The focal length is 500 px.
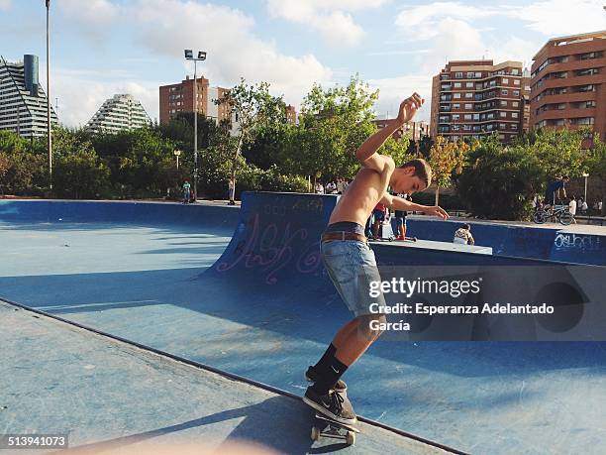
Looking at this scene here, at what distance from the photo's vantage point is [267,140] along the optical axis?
4716 cm

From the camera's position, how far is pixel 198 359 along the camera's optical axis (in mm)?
4477

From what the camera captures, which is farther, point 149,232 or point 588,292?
point 149,232

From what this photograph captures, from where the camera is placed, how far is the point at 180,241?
591 inches

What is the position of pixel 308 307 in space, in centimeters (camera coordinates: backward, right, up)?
(-655, 7, -105)

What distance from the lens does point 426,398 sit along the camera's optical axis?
3.72 meters

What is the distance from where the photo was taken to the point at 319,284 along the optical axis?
7160mm

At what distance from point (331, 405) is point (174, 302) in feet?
13.9

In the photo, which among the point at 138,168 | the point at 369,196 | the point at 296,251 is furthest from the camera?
the point at 138,168

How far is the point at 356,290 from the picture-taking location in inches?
113

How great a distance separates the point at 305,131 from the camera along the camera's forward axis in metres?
29.7

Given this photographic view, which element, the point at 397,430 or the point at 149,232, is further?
the point at 149,232

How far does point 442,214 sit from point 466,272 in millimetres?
1960

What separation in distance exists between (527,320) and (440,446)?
2.63 meters

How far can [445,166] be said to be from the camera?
3488 cm

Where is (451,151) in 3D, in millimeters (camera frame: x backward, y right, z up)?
(-36344, 10746, 5535)

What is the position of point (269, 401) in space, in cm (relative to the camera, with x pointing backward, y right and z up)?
(-338, -22, -117)

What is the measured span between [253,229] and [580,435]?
643 cm

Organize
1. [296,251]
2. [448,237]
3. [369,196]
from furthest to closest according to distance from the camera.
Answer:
[448,237]
[296,251]
[369,196]

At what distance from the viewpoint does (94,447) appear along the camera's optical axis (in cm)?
273

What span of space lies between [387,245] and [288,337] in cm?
200

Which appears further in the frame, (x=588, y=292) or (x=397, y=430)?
(x=588, y=292)

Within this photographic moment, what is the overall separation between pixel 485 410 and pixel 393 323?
2.11 meters
